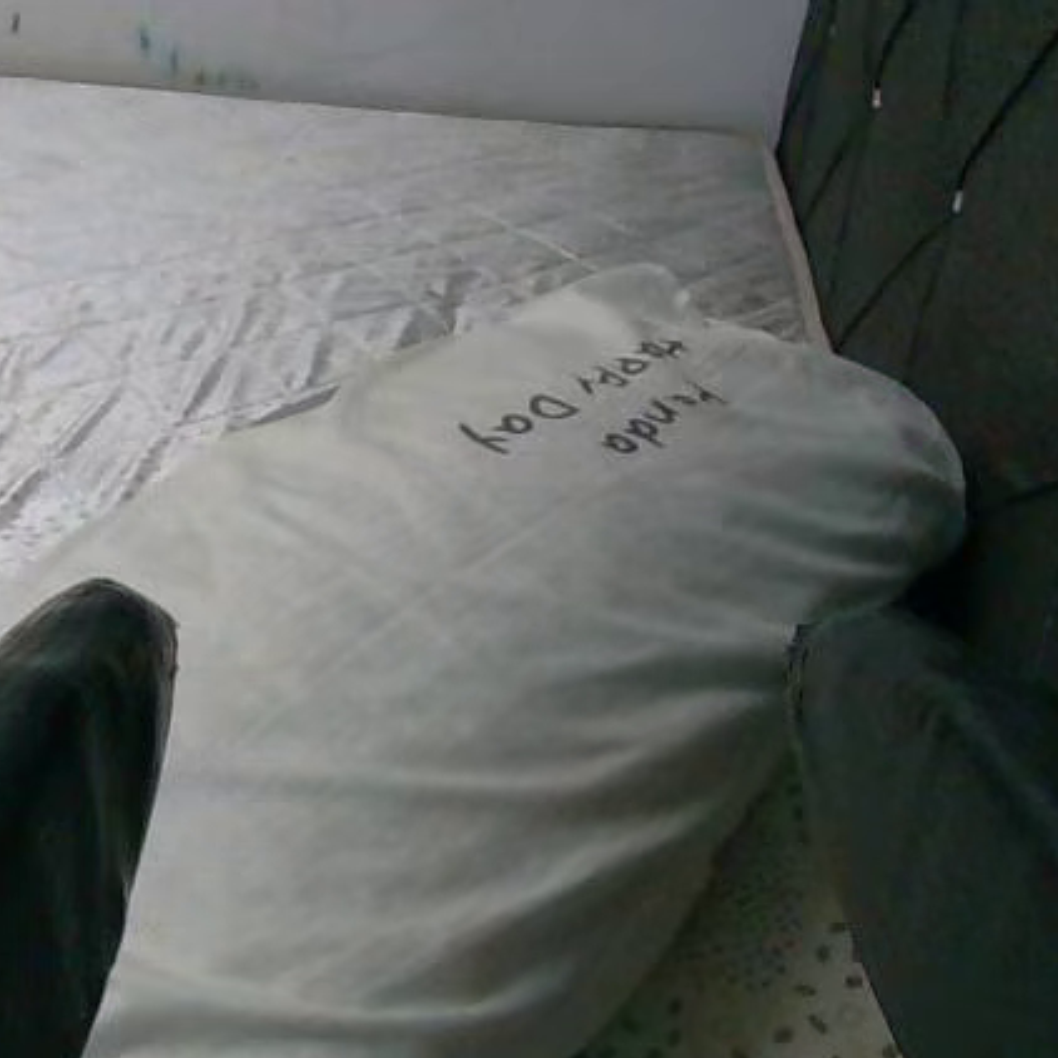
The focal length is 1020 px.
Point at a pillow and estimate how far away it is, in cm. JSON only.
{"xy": [487, 600], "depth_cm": 37.3}
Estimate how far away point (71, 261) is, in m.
0.93
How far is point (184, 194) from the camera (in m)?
1.05
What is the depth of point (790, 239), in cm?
96.9
